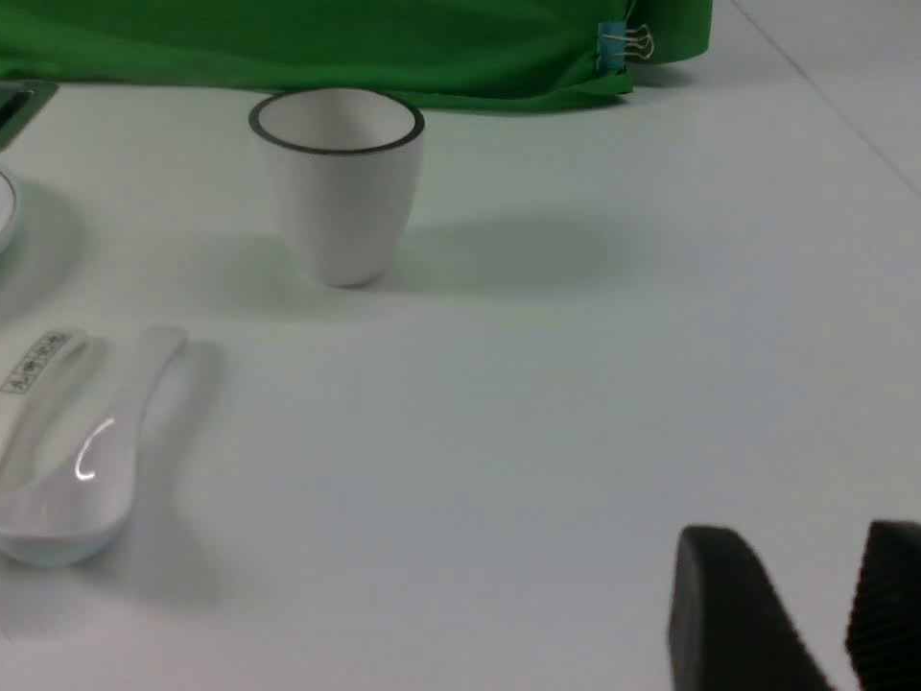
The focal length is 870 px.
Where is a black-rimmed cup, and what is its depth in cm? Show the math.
Pixel: (339, 135)
Endpoints: (329, 88), (373, 279)
Size in pixels = sqrt((373 - 329)^2 + (279 - 88)^2) = 196 px
Physical size ≈ 9.4 cm
Depth = focal length * physical size / size in pixels = 870 * 9.4 / 196 = 41.7 cm
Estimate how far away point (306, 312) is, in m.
0.409
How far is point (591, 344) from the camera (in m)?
0.404
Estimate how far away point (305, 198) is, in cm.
38.3
